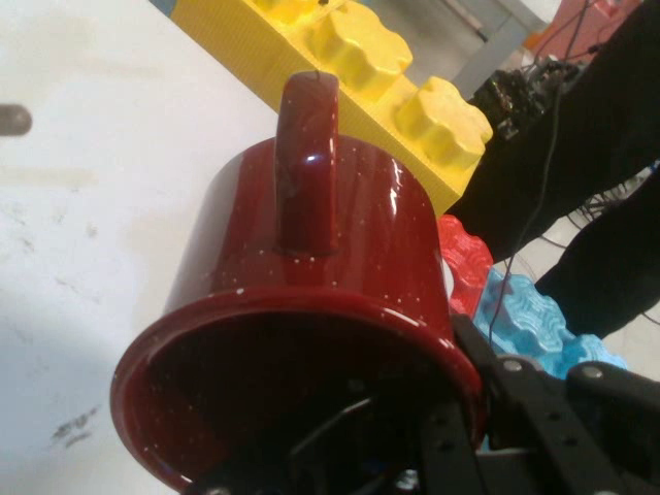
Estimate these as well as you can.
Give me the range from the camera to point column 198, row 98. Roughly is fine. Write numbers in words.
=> Forty-nine centimetres.
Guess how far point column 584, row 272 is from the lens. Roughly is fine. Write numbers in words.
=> One hundred one centimetres.
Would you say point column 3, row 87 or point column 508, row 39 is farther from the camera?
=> Point column 508, row 39.
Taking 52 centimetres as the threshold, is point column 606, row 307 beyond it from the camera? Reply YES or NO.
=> YES.
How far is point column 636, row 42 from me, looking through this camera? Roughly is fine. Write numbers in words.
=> Seventy-eight centimetres.
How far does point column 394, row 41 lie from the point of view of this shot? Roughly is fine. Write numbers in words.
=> Eighty-three centimetres.
